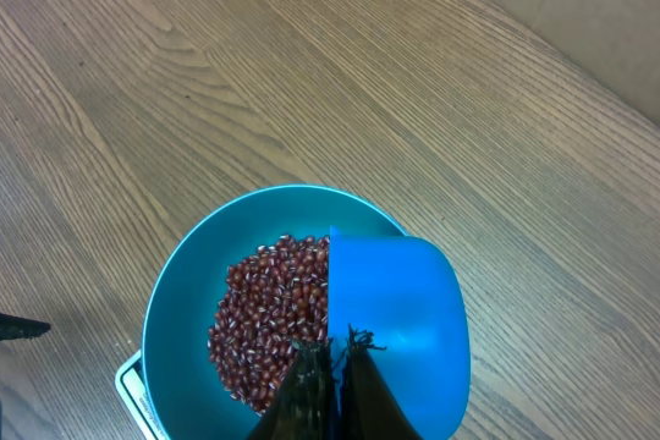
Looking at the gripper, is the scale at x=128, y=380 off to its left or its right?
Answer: left
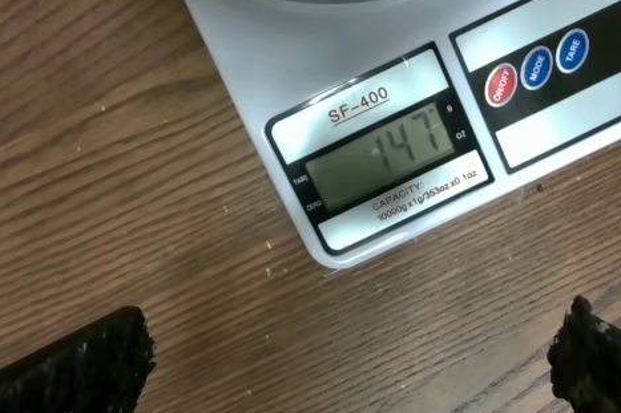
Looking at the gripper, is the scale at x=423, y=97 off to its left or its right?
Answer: right
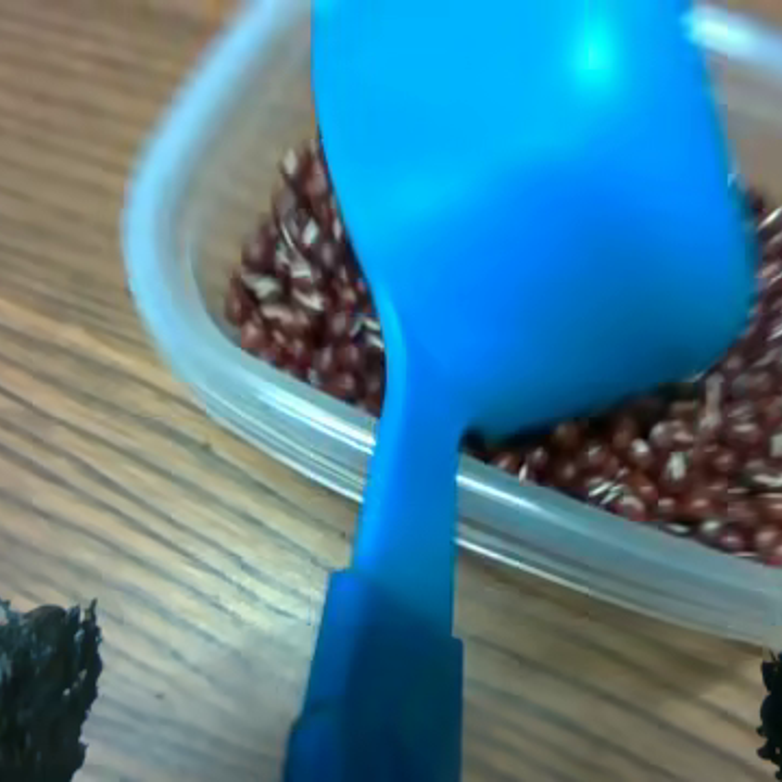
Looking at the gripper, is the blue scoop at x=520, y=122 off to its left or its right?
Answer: right
